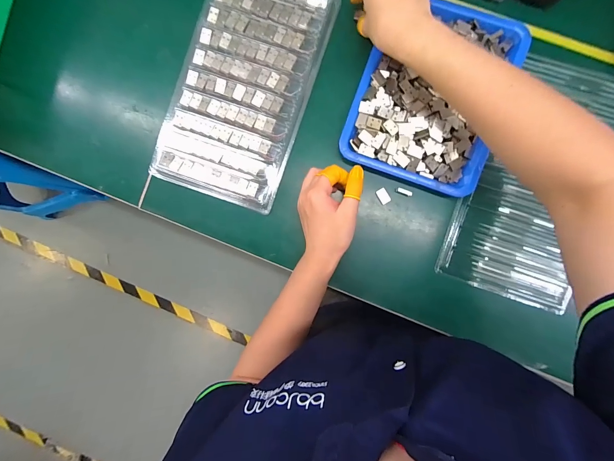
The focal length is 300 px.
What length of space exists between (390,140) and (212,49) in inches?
10.10

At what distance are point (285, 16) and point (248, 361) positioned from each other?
44.5cm

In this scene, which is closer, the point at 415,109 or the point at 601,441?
the point at 601,441

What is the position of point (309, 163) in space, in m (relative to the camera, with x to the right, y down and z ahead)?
(0.004, -0.090, 0.397)

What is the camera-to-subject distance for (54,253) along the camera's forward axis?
4.064 ft

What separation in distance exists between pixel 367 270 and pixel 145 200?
0.321 metres

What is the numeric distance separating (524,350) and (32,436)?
1872 mm

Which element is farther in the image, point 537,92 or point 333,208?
point 333,208

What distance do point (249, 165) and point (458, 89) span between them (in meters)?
0.245

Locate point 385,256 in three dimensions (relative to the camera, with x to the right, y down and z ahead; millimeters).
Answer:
(104, 35, 395)

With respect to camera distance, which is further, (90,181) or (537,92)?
(90,181)

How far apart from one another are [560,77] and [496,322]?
338 mm

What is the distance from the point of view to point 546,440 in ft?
0.578

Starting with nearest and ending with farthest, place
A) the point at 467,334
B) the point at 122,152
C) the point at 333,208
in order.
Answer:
the point at 333,208 → the point at 467,334 → the point at 122,152

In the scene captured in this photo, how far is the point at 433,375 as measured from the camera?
23.5 centimetres

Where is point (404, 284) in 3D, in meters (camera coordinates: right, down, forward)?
(0.128, 0.071, 0.390)

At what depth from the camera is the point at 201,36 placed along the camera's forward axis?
1.256 ft

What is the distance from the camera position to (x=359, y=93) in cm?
36.2

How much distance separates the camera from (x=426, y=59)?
28.2 centimetres

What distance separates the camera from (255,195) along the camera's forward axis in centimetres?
38.6

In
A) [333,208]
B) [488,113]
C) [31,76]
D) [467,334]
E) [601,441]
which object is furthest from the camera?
[31,76]

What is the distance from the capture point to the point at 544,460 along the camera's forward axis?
166 millimetres

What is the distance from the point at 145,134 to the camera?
0.417 metres
